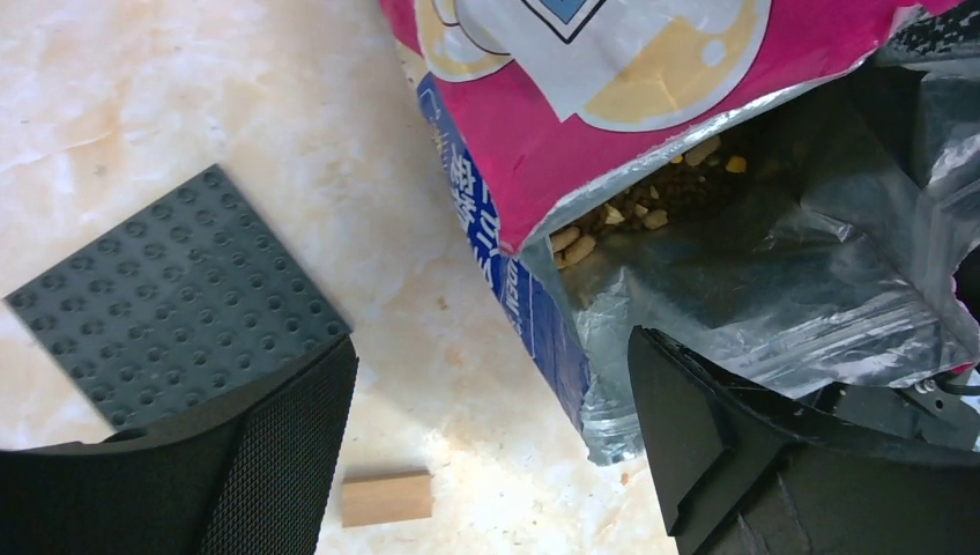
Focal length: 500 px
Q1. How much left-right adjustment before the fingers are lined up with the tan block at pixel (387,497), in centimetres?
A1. 6.3 left

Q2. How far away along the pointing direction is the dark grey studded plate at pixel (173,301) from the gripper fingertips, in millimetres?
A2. 86

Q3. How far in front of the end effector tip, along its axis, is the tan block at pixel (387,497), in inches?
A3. 0.2

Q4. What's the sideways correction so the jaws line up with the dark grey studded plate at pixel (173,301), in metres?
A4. 0.180 left

